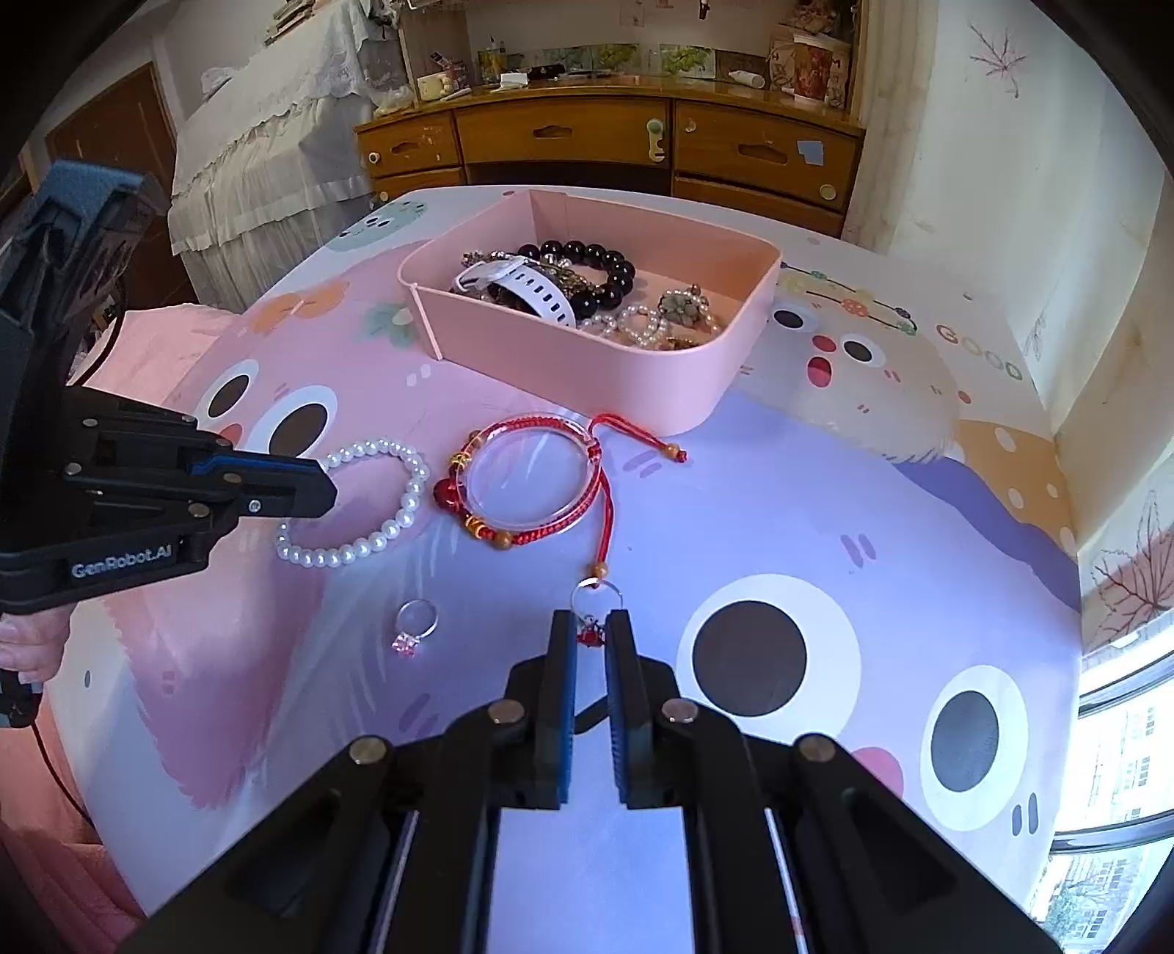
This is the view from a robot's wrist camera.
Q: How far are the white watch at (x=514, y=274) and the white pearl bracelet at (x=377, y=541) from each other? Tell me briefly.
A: Best guess: 4.8in.
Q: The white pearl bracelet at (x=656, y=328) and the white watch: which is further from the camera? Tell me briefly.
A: I'd go with the white pearl bracelet.
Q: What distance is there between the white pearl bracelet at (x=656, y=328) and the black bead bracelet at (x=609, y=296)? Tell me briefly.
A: Estimated: 1.3in.
